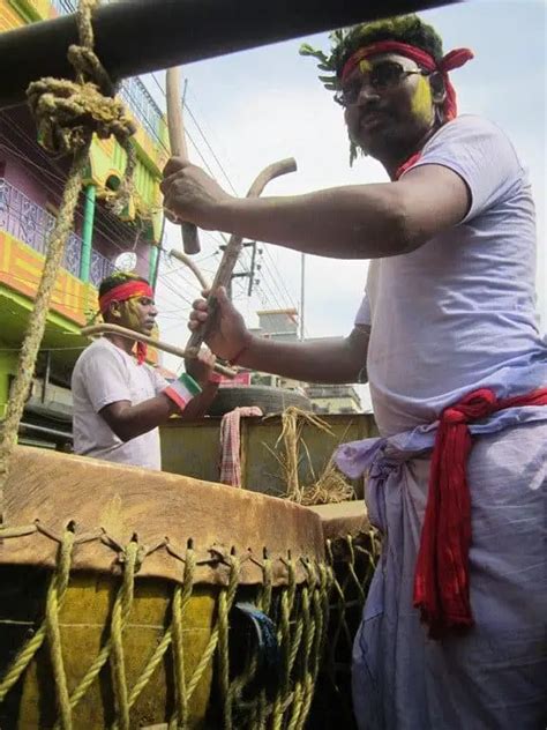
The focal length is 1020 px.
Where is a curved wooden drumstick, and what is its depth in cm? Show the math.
Position in the image: (234, 252)
Edges: (188, 351), (283, 159)
Size in the image = √((283 − 188)² + (351 − 159)²) = 214 px
Actual size ≈ 40.9 cm
Distance from the camera = focal length × actual size / size in the image = 1020 × 40.9 / 214 = 194.9 cm
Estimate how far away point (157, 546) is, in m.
1.285
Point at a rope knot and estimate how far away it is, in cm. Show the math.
Position in the image: (75, 114)
Edges: (29, 103), (135, 128)
Size in the image = √((135 − 29)² + (128 − 103)²) = 109 px
Actual size ≈ 13.5 cm
Distance from the camera = focal length × actual size / size in the image = 1020 × 13.5 / 109 = 126.3 cm
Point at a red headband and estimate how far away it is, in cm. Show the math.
Position in the image: (421, 61)
Edges: (359, 49), (458, 67)
Size in the image = √((458 − 359)² + (67 − 49)²) = 101 px
Actual size ≈ 17.6 cm
Distance from the camera = focal length × actual size / size in the image = 1020 × 17.6 / 101 = 177.7 cm
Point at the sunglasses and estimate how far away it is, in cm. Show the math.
Position in the image: (376, 81)
Edges: (335, 97), (427, 71)
Size in the image = √((427 − 335)² + (97 − 71)²) = 96 px
Actual size ≈ 16.3 cm
Distance from the camera = focal length × actual size / size in the image = 1020 × 16.3 / 96 = 173.2 cm
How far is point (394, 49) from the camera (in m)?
1.741
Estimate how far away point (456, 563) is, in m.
1.451
